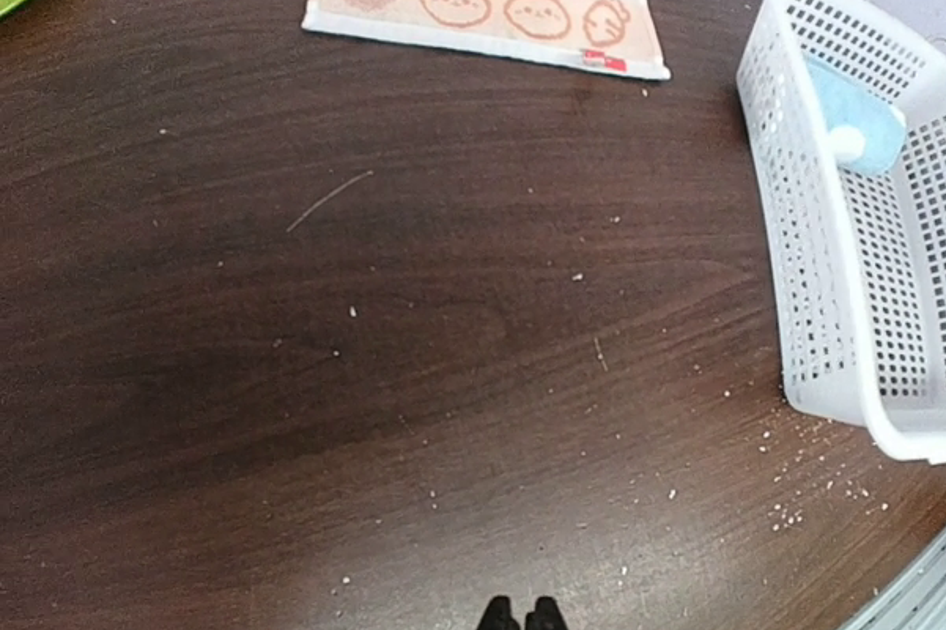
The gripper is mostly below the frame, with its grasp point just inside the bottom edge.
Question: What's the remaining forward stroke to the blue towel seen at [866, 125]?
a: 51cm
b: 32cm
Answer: b

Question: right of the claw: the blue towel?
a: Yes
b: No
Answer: a

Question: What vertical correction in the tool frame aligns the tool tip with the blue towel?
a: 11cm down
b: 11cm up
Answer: b

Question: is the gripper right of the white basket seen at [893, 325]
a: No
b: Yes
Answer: a

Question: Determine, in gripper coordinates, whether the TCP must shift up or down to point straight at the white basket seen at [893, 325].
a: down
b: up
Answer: a

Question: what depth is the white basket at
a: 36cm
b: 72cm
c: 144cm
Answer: a

